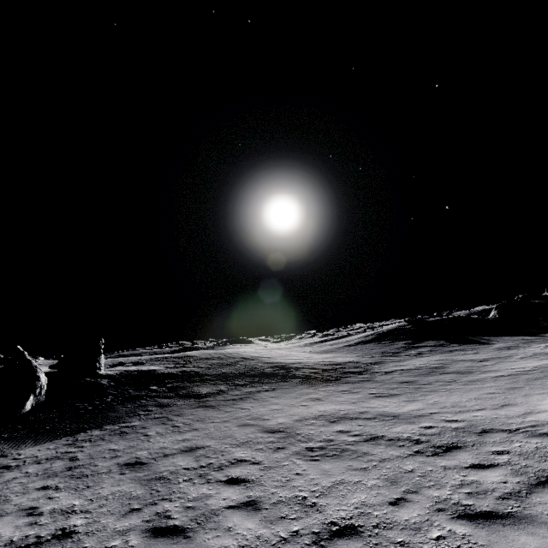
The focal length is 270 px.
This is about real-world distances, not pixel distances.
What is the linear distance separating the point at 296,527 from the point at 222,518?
1.62 meters

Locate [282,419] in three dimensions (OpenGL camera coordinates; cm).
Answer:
(34, -601, -1135)

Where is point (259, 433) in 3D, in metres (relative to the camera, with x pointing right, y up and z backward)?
(-0.52, -5.88, -10.09)

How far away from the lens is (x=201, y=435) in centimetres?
1063

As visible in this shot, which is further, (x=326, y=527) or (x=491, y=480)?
(x=491, y=480)

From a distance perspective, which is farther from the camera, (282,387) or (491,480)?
(282,387)

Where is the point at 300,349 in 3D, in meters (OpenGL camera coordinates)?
(3.46, -10.04, -36.31)

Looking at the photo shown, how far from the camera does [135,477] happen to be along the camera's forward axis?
26.0 ft

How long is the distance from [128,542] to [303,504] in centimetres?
347

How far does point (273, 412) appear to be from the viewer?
1238cm

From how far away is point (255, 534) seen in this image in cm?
500

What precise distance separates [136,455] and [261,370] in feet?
40.8

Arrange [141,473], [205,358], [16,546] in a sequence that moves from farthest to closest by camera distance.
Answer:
1. [205,358]
2. [141,473]
3. [16,546]

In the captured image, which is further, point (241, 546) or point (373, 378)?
point (373, 378)

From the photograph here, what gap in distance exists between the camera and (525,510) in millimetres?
4516

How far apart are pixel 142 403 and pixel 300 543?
1424 centimetres

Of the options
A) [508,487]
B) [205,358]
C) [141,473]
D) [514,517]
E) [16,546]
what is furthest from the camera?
[205,358]

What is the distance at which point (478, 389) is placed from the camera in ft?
38.5

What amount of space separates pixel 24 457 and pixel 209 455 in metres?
8.11

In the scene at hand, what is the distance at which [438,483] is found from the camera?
226 inches

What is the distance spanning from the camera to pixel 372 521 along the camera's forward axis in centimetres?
489

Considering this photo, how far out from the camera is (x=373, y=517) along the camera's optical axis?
5.00 m

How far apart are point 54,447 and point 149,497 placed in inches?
312
